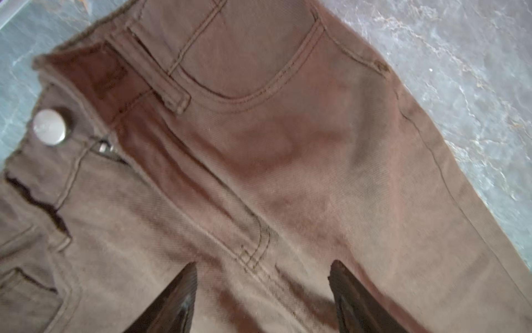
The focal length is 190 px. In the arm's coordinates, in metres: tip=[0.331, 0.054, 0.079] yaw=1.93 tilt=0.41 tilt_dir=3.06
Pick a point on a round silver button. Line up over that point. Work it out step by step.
Round silver button: at (48, 121)
Going straight down, the gripper lands at: (249, 223)
Offset right in the image ≈ -0.107 m
Offset up in the image ≈ 0.072 m
Image right, in the arm's axes = (cos(yaw), sin(yaw)) = (cos(1.93), sin(1.93)) = (-0.352, 0.936)
Image up, in the arm's axes = (-sin(yaw), cos(yaw)) = (-0.936, -0.352)
Move = offset right × image right + offset up × image up = -0.107 × (-0.352, 0.936) + 0.072 × (-0.936, -0.352) = (-0.030, -0.125) m
New position = tip + move = (0.331, 0.054) + (-0.030, -0.125) = (0.301, -0.071) m
Distance to move = √((-0.030)² + (-0.125)²) = 0.129 m
Lined up to begin with (within 0.02 m)? 0.129 ≥ 0.02, so no
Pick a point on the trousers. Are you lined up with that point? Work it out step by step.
Trousers: at (252, 153)
Going straight down, the gripper lands at: (249, 223)
Offset right in the image ≈ 0.003 m
Offset up in the image ≈ 0.054 m
Image right, in the arm's axes = (cos(yaw), sin(yaw)) = (cos(1.93), sin(1.93)) = (-0.352, 0.936)
Image up, in the arm's axes = (-sin(yaw), cos(yaw)) = (-0.936, -0.352)
Move = offset right × image right + offset up × image up = 0.003 × (-0.352, 0.936) + 0.054 × (-0.936, -0.352) = (-0.052, -0.016) m
New position = tip + move = (0.331, 0.054) + (-0.052, -0.016) = (0.279, 0.038) m
Distance to move = √((-0.052)² + (-0.016)²) = 0.054 m
Lined up (within 0.02 m)? 0.054 ≥ 0.02, so no
